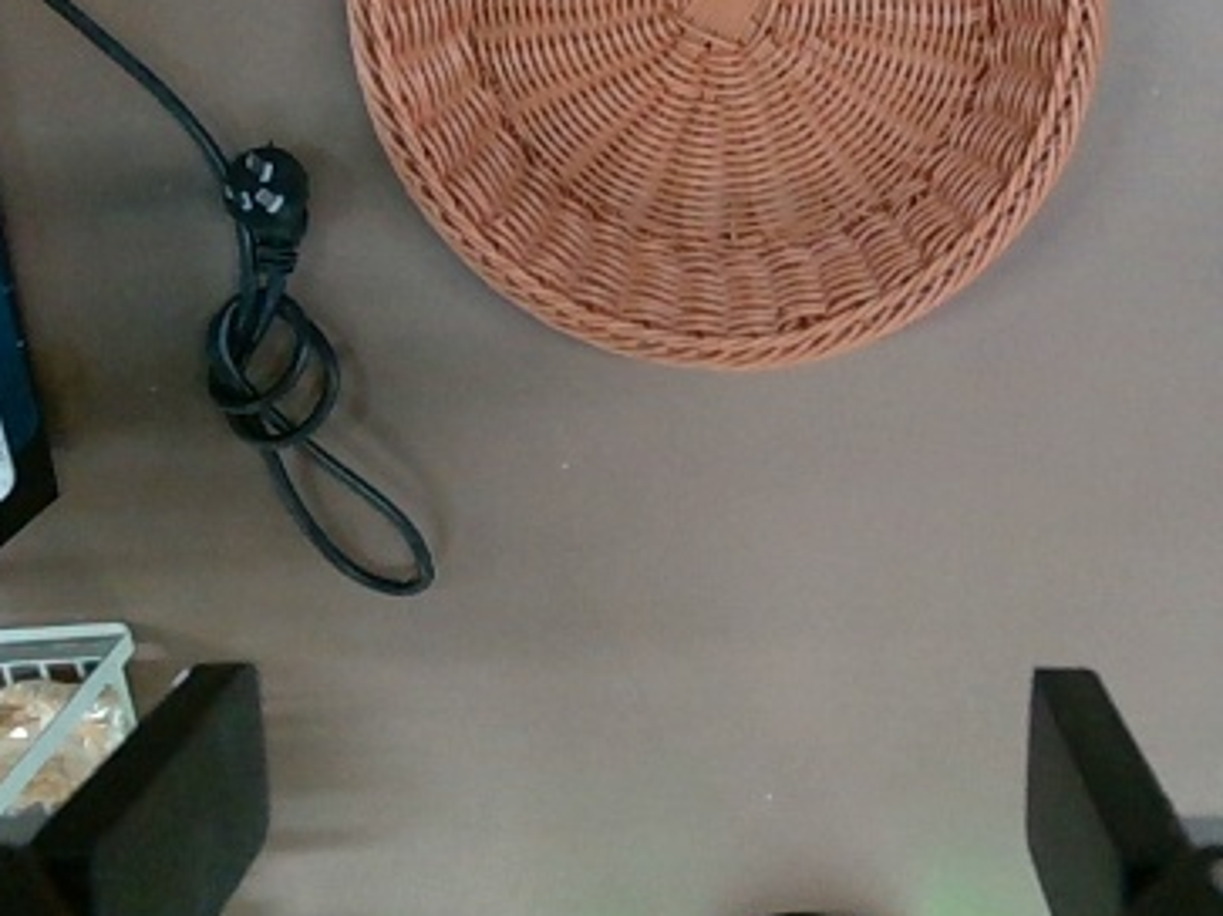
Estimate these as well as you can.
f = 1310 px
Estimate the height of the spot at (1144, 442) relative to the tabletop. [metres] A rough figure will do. Around 0.00 meters.
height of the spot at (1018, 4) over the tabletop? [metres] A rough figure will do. Around 0.03 meters.
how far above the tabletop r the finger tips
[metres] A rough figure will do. Around 0.42 meters.
